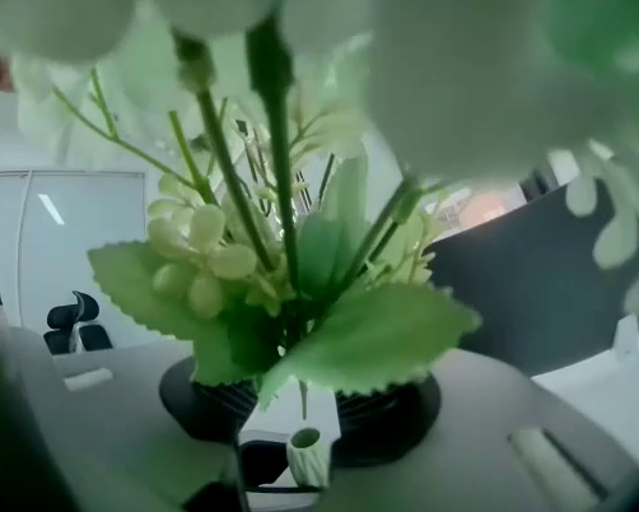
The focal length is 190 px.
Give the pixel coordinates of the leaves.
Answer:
(321, 336)

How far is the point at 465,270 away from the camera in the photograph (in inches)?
8.40

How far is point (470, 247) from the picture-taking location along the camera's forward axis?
205mm

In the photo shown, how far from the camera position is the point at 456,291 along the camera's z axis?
0.738 ft

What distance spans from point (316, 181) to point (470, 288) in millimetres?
564

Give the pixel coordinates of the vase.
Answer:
[304, 459]

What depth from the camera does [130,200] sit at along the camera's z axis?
1227mm

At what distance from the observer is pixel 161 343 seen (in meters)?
1.171

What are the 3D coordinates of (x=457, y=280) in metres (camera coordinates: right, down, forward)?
(0.176, 0.036, 0.222)

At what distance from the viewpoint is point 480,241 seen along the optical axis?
0.195 m

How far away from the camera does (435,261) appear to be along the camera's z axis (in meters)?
0.235

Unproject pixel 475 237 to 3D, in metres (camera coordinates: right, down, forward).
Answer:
(0.188, -0.016, 0.198)

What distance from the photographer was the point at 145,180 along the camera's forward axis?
1330 mm
